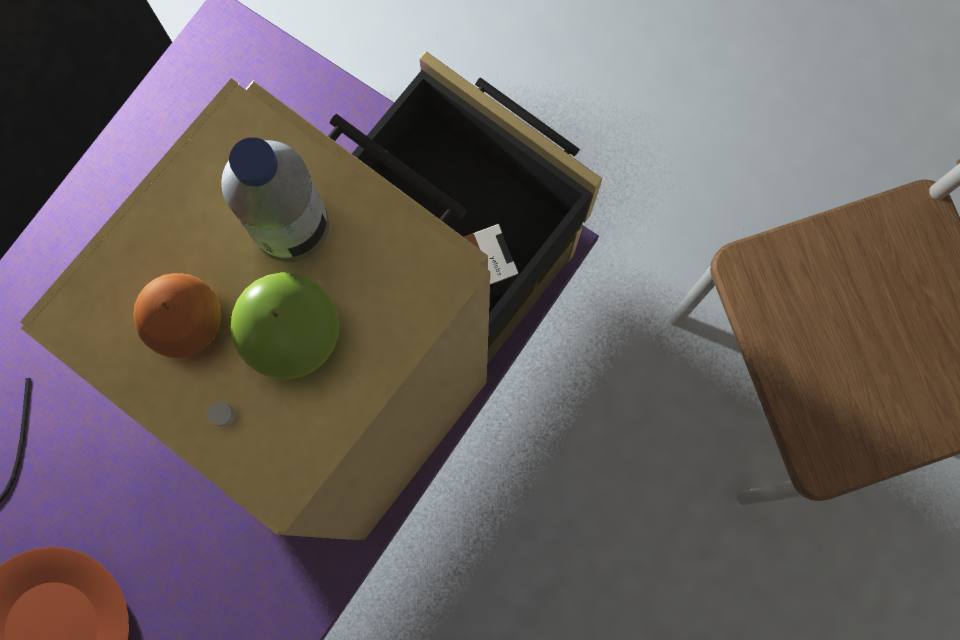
Find the distance between the cap near (221, 414) and the camera. Answer in m.
Estimated at 0.86 meters.
What is the depth value of the point at (191, 619)? Answer in m.
Somewhere near 1.43 meters.
Depth comparison between the bottle near (275, 199) and the point at (707, 423): which is farther?
The more distant is the point at (707, 423).
Is the camera more than 5 meters away from the point at (502, 62)?
No
Estimate the camera's range to the point at (24, 571). Answer in m.
Close to 1.43 meters.
